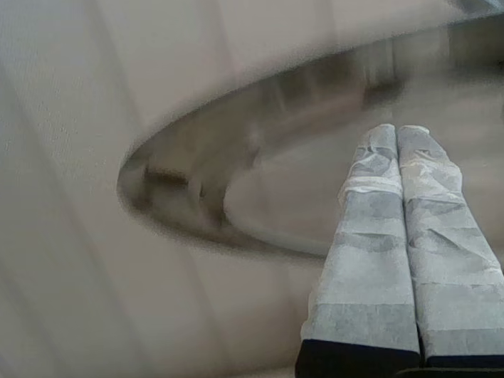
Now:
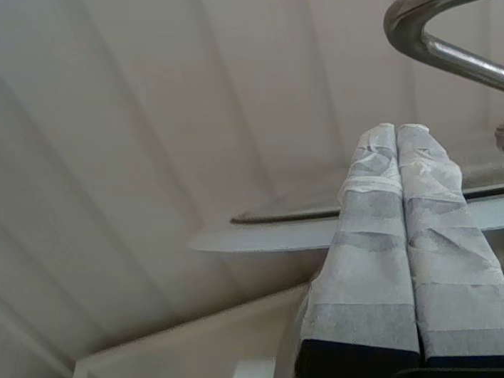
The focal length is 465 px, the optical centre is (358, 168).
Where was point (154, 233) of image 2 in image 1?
[146, 278]
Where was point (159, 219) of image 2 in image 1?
[153, 262]
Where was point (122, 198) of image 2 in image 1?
[118, 232]
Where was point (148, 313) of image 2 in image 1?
[128, 372]
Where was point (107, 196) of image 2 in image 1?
[103, 227]
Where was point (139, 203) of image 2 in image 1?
[135, 240]
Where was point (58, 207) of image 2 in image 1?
[51, 232]
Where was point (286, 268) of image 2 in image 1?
[286, 342]
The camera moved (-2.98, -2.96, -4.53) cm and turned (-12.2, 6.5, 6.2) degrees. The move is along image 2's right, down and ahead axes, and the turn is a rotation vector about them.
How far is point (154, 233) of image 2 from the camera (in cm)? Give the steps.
Same point in image 1: (146, 278)
Lens distortion: small
Corrected for the turn = (146, 278) rotated by (12.2, -6.5, -6.2) degrees = (95, 206)
Shift in x = 95 − 154 = -59 px
Pixels from centre = 95 − 358 = -263 px
Depth = (focal length × move right − pixels from centre × move ahead) ÷ shift = (465 × (-2.98) − (-263) × (-4.53)) ÷ (-59) = (-1385.7 − 1191.39) ÷ (-59) = -2577.09 ÷ (-59) = 43.7 cm
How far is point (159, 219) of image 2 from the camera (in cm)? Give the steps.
Same point in image 1: (153, 262)
Lens distortion: small
Corrected for the turn = (153, 262) rotated by (12.2, -6.5, -6.2) degrees = (99, 189)
Shift in x = 99 − 159 = -60 px
Pixels from centre = 99 − 358 = -259 px
Depth = (focal length × move right − pixels from centre × move ahead) ÷ shift = (465 × (-2.98) − (-259) × (-4.53)) ÷ (-60) = (-1385.7 − 1173.27) ÷ (-60) = -2558.97 ÷ (-60) = 42.6 cm
